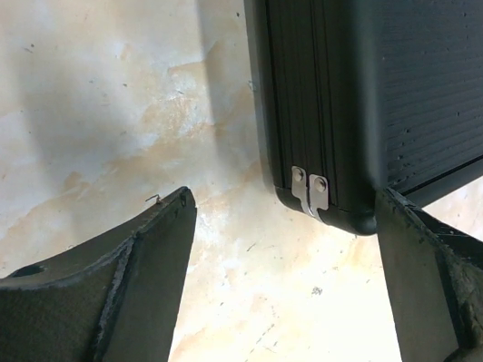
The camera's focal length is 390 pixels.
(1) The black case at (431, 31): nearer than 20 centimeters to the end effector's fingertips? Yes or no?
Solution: yes
